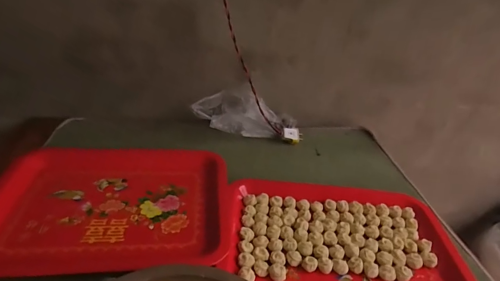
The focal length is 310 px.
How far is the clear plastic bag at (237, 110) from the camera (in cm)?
74.1
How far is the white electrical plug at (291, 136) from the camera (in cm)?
75.0
